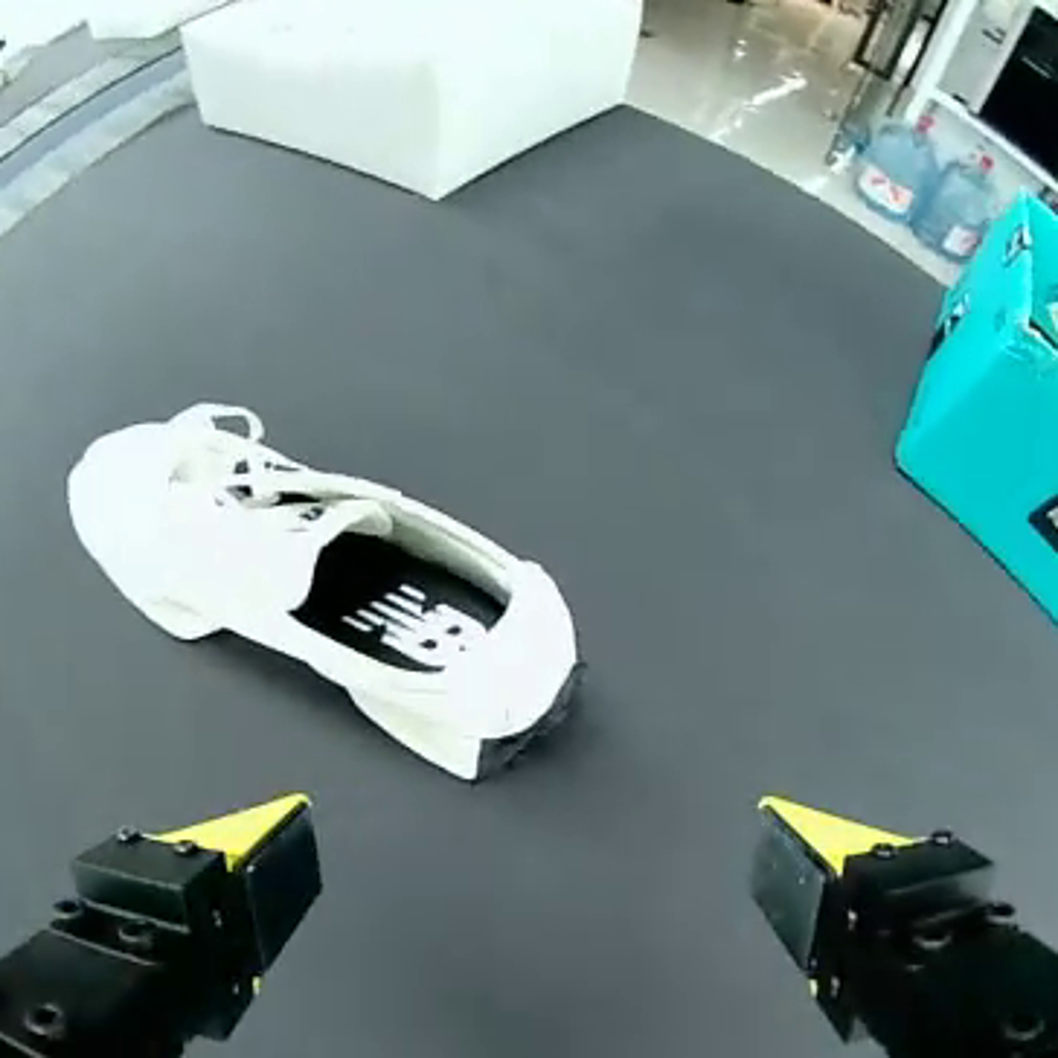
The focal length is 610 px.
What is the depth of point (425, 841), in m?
0.268
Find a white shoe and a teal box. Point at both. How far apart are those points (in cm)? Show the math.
White shoe: at (207, 539), depth ≈ 21.5 cm
Teal box: at (1012, 451), depth ≈ 28.9 cm
Gap in the image plane ≈ 43.1 cm
Depth gap = 28.9 − 21.5 = 7.4 cm
Total distance = √(gap in the image plane² + depth gap²) = √(43.1² + 7.4²) = 43.7 cm
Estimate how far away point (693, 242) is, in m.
0.431
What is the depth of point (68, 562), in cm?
29.5
